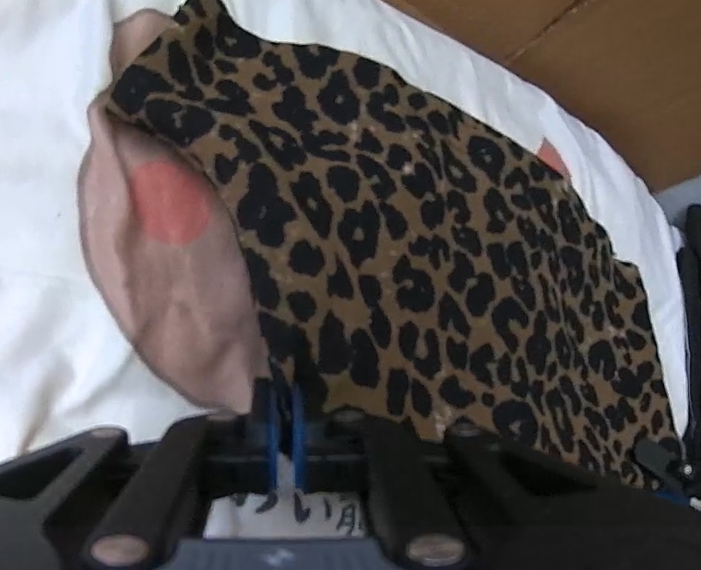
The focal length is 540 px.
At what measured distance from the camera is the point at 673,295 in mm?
443

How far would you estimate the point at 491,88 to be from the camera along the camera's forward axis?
1.268ft

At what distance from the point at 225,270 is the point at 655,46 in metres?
0.39

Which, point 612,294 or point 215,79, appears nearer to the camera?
point 215,79

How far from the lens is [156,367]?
0.624ft

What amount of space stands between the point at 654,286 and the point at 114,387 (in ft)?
1.46

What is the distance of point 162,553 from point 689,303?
528 millimetres

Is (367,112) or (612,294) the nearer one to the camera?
(367,112)

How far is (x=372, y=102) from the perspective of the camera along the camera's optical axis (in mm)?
267

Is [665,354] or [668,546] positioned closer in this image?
[668,546]

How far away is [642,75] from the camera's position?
38.9cm

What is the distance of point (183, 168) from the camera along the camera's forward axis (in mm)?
220

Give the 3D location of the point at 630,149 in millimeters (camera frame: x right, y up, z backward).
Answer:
(276, 126, -460)

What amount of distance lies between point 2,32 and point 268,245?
0.16 m

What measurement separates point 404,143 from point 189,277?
12.9cm

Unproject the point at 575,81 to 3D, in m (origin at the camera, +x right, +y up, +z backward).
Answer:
(0.203, 0.174, -0.418)

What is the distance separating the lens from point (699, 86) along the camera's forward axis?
37.7cm

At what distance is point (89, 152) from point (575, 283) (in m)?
0.29

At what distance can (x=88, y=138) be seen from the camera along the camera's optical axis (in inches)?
7.76

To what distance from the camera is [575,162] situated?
41.3 centimetres

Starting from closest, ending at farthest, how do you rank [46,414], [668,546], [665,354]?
[668,546]
[46,414]
[665,354]

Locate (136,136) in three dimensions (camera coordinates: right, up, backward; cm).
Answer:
(-9.0, 6.3, -20.9)

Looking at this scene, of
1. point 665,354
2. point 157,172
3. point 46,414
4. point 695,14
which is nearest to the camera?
point 46,414
